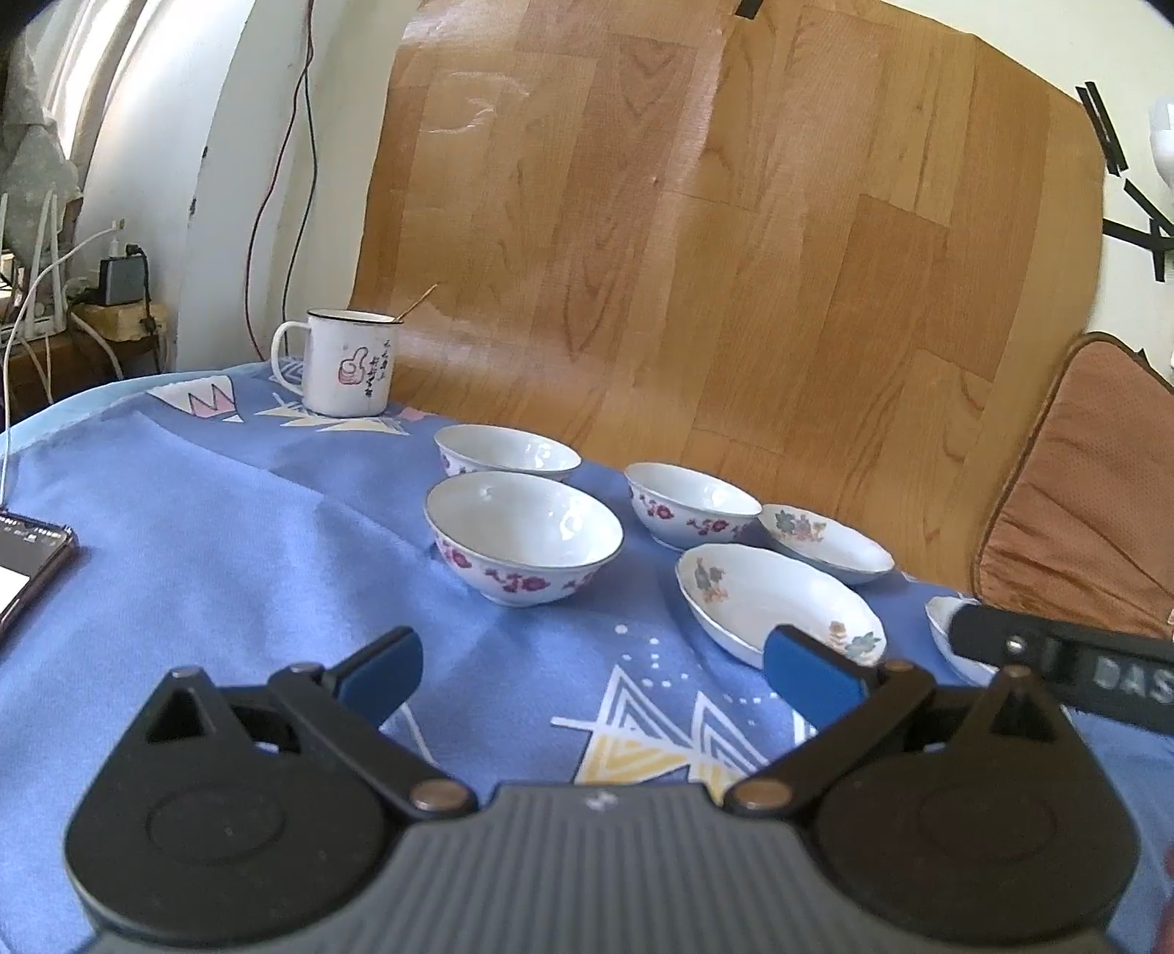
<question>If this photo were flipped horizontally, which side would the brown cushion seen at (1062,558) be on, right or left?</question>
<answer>left</answer>
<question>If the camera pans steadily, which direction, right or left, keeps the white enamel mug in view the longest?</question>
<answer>left</answer>
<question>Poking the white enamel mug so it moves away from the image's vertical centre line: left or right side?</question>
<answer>right</answer>
